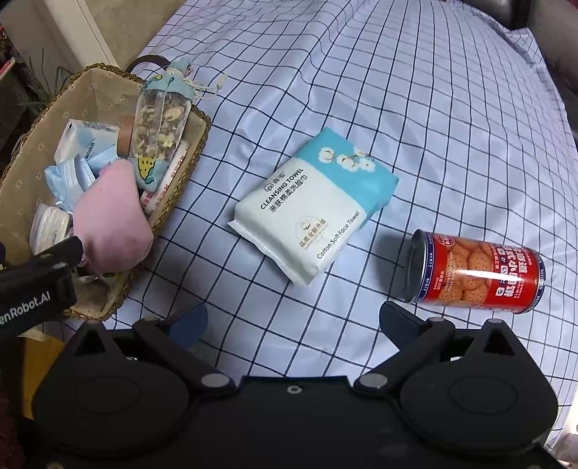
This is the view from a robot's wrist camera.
Does the photo show a woven basket? Answer yes or no.
=> yes
I'm wondering how far the biscuit can located at 477,272 is from the spot at 214,213. Answer in millimeters.
=> 282
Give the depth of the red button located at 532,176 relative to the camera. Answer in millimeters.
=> can't see any red button
Tell me the distance from the camera to the cleansing towel pack. Answer in millimeters.
=> 245
the depth at the spot at 111,277 (millimeters)?
=> 200
